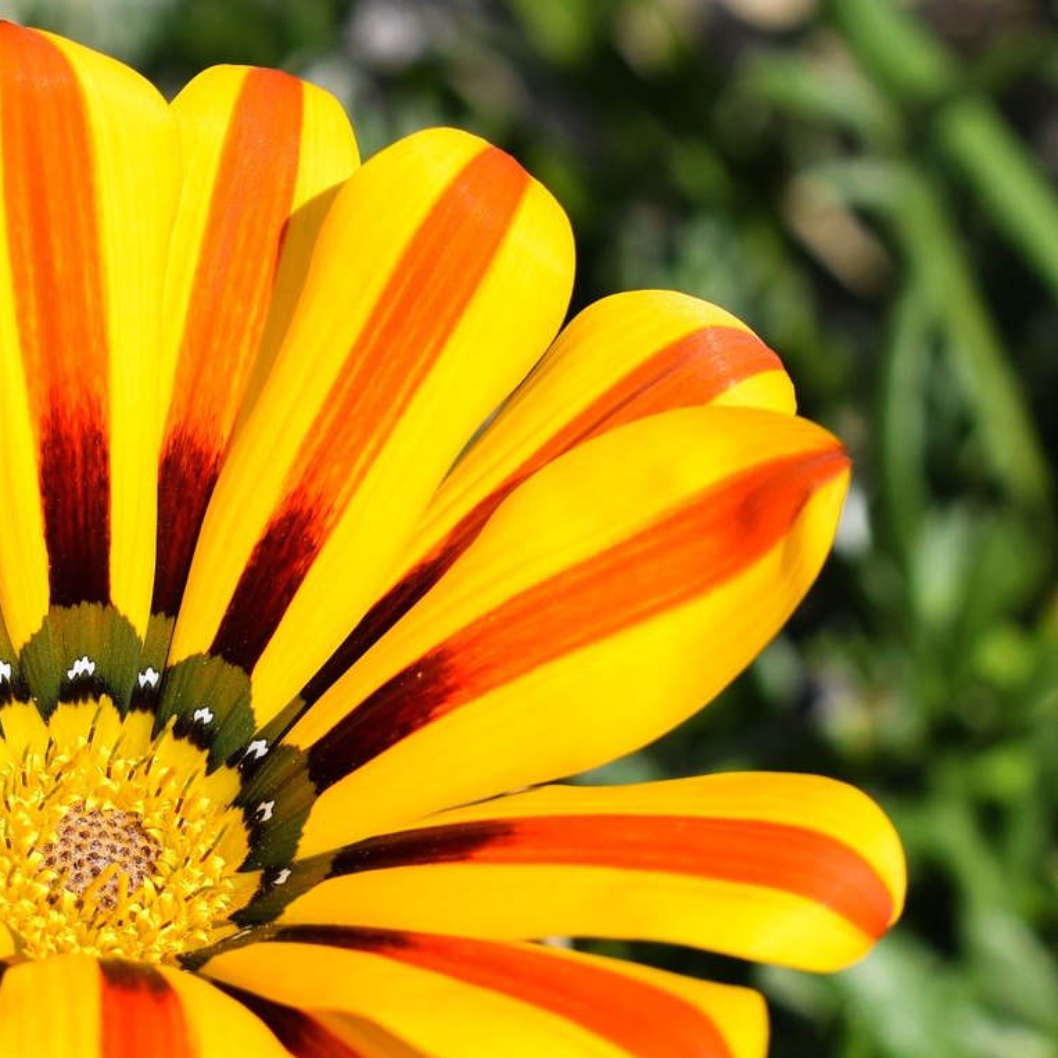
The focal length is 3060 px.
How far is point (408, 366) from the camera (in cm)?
16.3
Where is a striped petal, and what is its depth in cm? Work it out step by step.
Pixel: (639, 871)
Opposite edges: (278, 918), (900, 865)
Span in the image = √((900 - 278)² + (918 - 865)²) = 624 px
Physical span ≈ 3.0 cm
Depth = focal length · physical span / span in the image = 3060 · 3.0 / 624 = 14.7 cm
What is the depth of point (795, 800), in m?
0.148
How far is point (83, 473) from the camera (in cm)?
17.2
